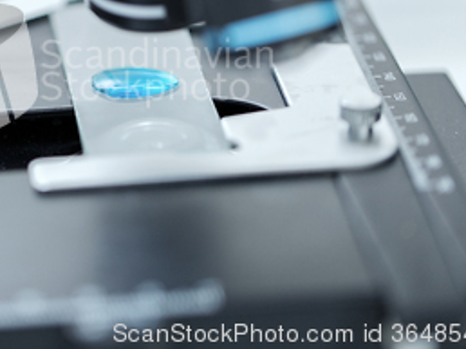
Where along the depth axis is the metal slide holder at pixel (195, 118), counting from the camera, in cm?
28.2 cm, roughly.
